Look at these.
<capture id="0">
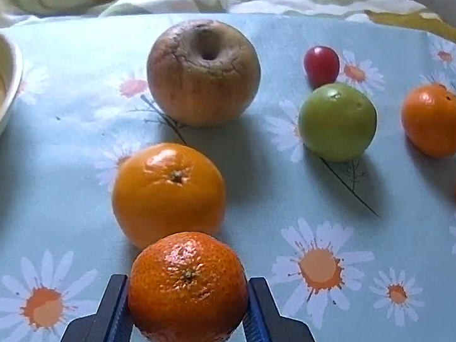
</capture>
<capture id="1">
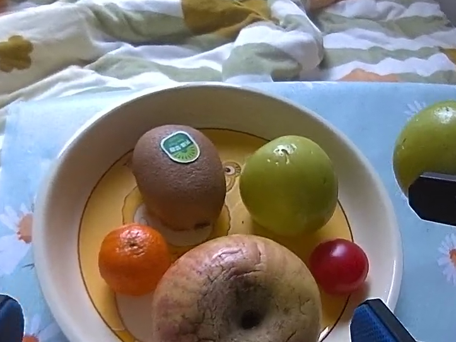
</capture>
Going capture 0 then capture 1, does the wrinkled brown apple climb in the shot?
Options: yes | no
no

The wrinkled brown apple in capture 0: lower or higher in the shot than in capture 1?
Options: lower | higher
higher

